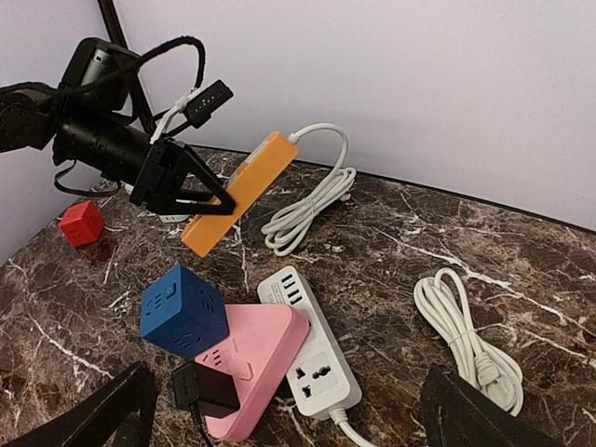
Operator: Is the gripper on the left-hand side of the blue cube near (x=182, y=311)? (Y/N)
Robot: N.
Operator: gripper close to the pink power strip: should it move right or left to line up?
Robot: Left.
